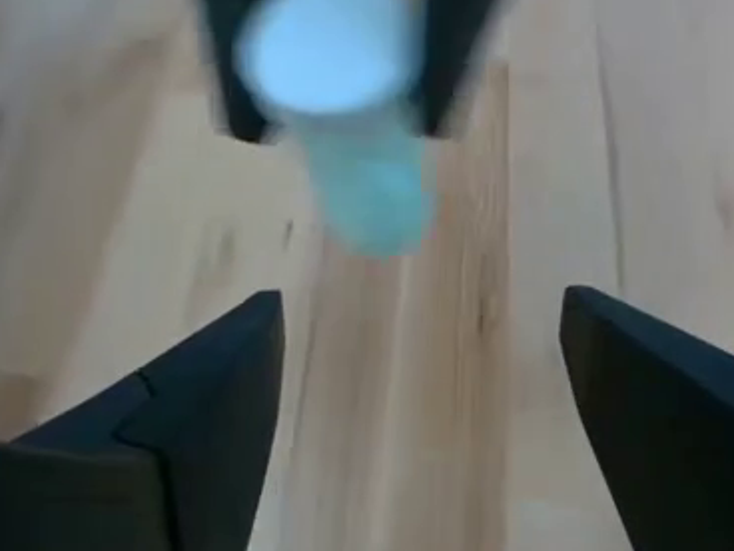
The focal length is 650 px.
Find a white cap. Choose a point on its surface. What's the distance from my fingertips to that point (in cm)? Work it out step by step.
Where the fingertips would meet: pixel (423, 318), depth ≈ 11.0 cm
White cap: pixel (328, 42), depth ≈ 9.8 cm
Ahead = object depth − fingertip depth = 9.8 − 11.0 = -1.2 cm
Right of the fingertips ≈ -1.5 cm
Down from the fingertips ≈ -4.4 cm
Straight-line distance = √(ahead² + right² + down²) = √((-1.2)² + (-1.5)² + (-4.4)²) = 4.8 cm
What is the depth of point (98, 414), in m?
0.064
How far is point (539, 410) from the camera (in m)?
0.238
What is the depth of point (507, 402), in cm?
24.0
